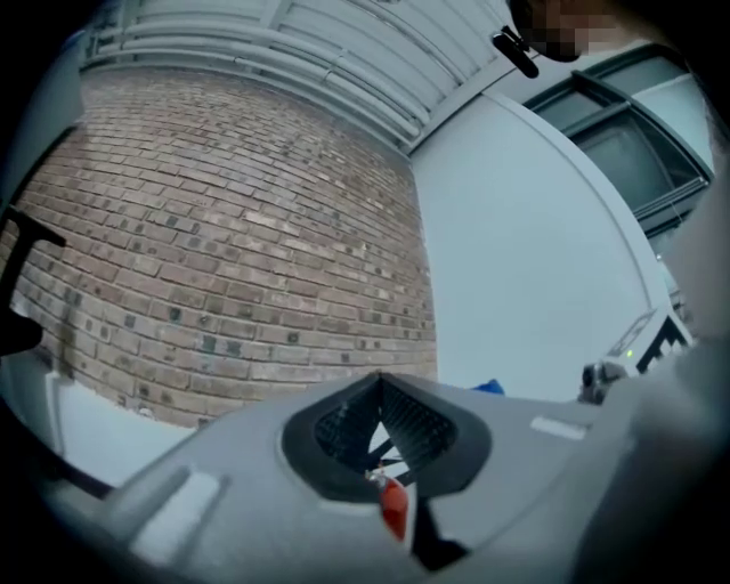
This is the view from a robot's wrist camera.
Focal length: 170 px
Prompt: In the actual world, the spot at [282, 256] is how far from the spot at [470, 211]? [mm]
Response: They're about 1056 millimeters apart.

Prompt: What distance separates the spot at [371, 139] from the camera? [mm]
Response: About 1222 millimeters from the camera.

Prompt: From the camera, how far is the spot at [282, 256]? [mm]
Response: The depth is 565 millimeters.

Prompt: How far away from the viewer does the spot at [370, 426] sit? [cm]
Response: 8.8 centimeters from the camera.

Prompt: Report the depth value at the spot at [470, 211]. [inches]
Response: Depth: 36.2 inches.

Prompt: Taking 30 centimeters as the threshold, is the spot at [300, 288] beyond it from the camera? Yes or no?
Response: Yes.

